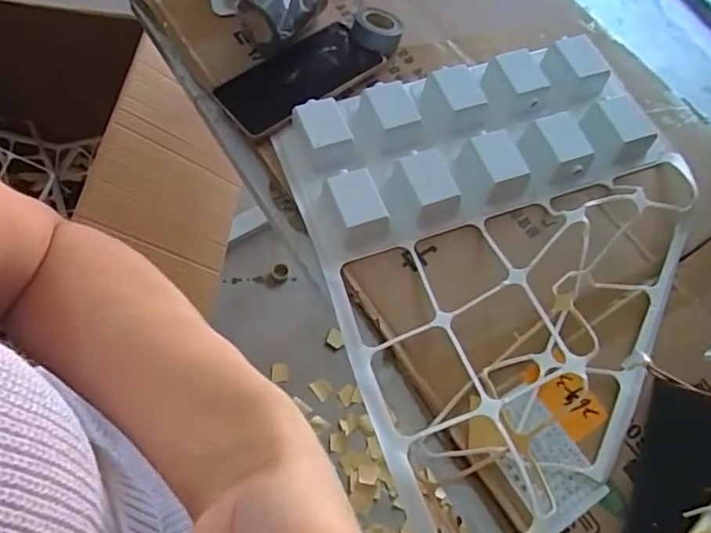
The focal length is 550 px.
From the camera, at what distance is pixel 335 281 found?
463 mm

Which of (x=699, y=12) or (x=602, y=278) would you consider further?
(x=699, y=12)

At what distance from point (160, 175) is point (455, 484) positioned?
554mm

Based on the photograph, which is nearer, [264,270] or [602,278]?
[602,278]

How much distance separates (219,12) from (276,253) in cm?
62.4

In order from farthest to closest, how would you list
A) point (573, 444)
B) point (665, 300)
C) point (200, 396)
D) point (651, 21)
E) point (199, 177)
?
point (651, 21), point (199, 177), point (665, 300), point (573, 444), point (200, 396)

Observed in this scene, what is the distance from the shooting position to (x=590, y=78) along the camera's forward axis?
552 mm

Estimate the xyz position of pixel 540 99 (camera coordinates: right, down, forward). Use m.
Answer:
(0.181, -0.163, 0.538)

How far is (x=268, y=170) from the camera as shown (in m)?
0.509

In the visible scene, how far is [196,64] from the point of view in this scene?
21.91 inches

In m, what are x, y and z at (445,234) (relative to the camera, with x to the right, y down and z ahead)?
(0.081, -0.028, 0.492)

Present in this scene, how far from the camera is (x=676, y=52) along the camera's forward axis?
59.71 inches

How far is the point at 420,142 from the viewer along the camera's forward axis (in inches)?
20.65

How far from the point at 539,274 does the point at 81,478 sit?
379mm

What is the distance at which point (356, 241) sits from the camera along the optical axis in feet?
1.533

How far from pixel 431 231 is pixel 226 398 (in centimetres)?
30.3

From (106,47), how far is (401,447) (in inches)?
30.57

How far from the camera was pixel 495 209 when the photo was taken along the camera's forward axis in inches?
19.82

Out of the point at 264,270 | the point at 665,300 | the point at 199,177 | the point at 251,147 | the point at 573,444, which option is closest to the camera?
the point at 573,444

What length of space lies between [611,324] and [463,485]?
0.195 metres

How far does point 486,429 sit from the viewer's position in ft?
1.357

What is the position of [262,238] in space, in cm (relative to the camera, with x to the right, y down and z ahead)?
(-20.1, -6.0, 119.3)
